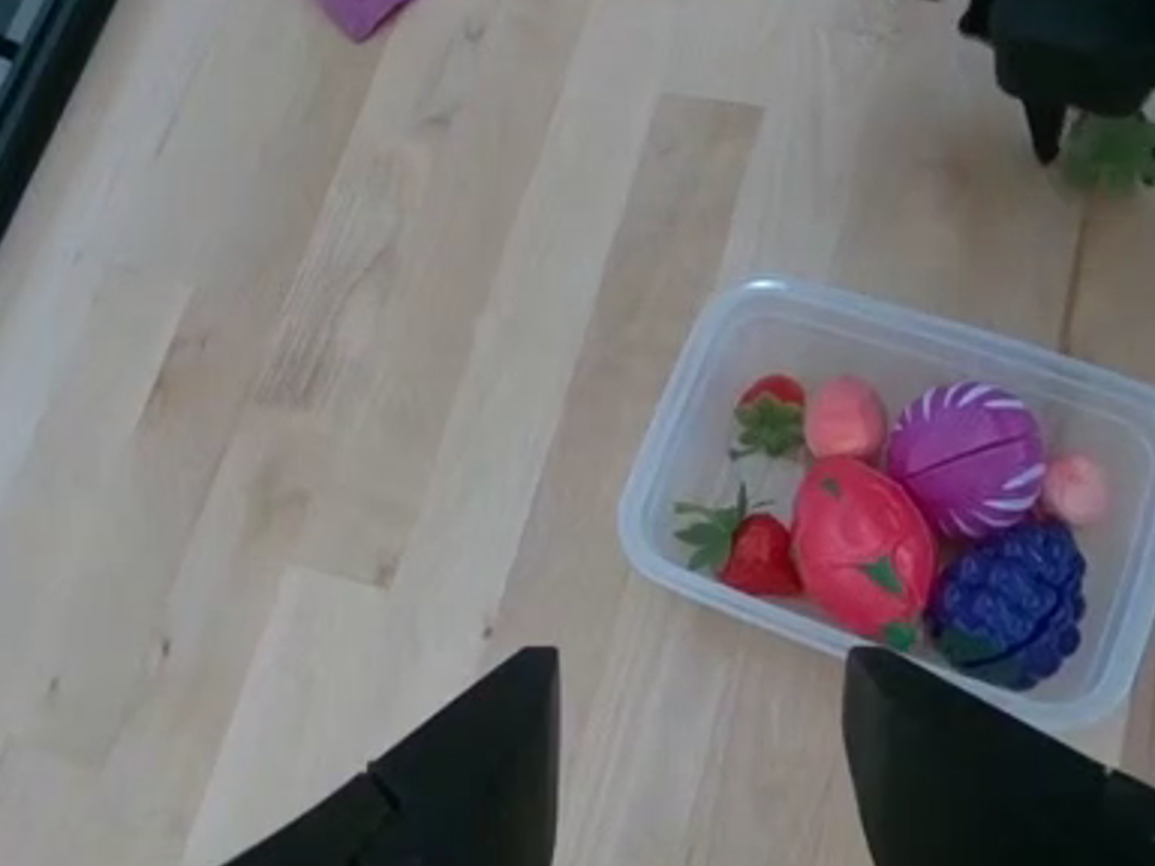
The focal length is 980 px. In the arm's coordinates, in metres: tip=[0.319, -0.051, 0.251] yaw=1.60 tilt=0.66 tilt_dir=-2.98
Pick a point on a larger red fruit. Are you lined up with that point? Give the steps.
Larger red fruit: at (864, 539)
Going straight down, the gripper lands at: (728, 790)
Offset right in the image ~ 0.048 m
Offset up in the image ~ 0.078 m
Image right, in the arm's axes = (cos(yaw), sin(yaw)) = (cos(1.60), sin(1.60)) = (-0.029, 1.000)
Image up, in the arm's axes = (-sin(yaw), cos(yaw)) = (-1.000, -0.029)
Move = offset right * image right + offset up * image up = 0.048 * (-0.029, 1.000) + 0.078 * (-1.000, -0.029) = (-0.079, 0.046) m
Target = tip + move = (0.319, -0.051) + (-0.079, 0.046) = (0.240, -0.005) m
Length of the move = sqrt((-0.079)**2 + 0.046**2) = 0.091 m
Lined up (within 0.02 m)? 0.091 >= 0.02, so no
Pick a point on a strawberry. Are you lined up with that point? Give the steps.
Strawberry: at (738, 536)
Going straight down, the gripper lands at: (728, 790)
Offset right in the image ~ 0.008 m
Offset up in the image ~ 0.088 m
Image right, in the arm's axes = (cos(yaw), sin(yaw)) = (cos(1.60), sin(1.60)) = (-0.029, 1.000)
Image up, in the arm's axes = (-sin(yaw), cos(yaw)) = (-1.000, -0.029)
Move = offset right * image right + offset up * image up = 0.008 * (-0.029, 1.000) + 0.088 * (-1.000, -0.029) = (-0.088, 0.005) m
Target = tip + move = (0.319, -0.051) + (-0.088, 0.005) = (0.231, -0.046) m
Length of the move = sqrt((-0.088)**2 + 0.005**2) = 0.088 m
Lined up (within 0.02 m)? 0.088 >= 0.02, so no
